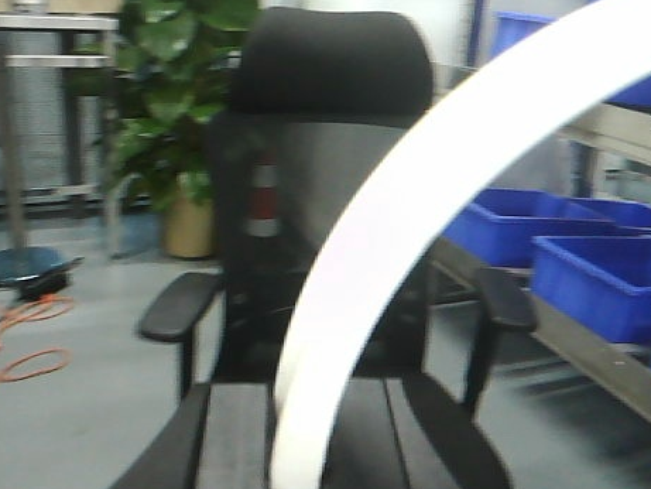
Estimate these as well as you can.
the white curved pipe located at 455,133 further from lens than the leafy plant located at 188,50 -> No
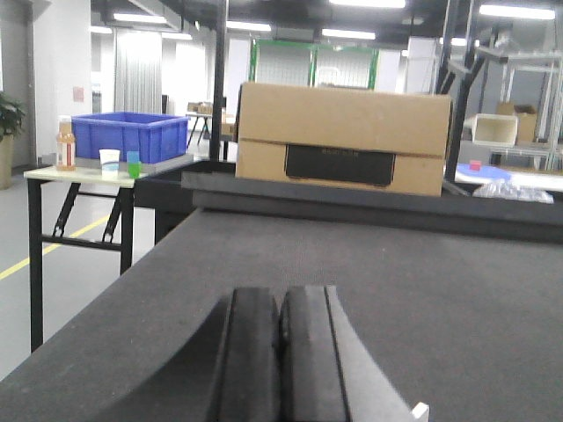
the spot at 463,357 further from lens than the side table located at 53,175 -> No
